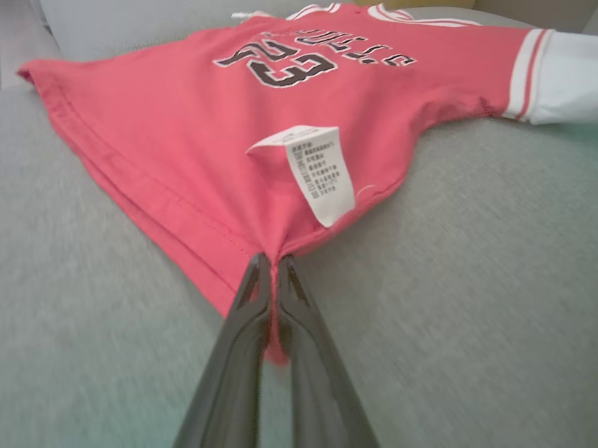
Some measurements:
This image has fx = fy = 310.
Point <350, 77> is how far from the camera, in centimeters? Somewhere near 22.2 centimeters.
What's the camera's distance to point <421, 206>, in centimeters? 17.4 centimeters from the camera.
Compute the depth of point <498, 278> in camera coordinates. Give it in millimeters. Point <498, 278> sits about 152 millimeters away.
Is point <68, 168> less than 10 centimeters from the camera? No.
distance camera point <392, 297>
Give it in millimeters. Approximately 138 millimeters.
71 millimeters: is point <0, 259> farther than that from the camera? Yes.
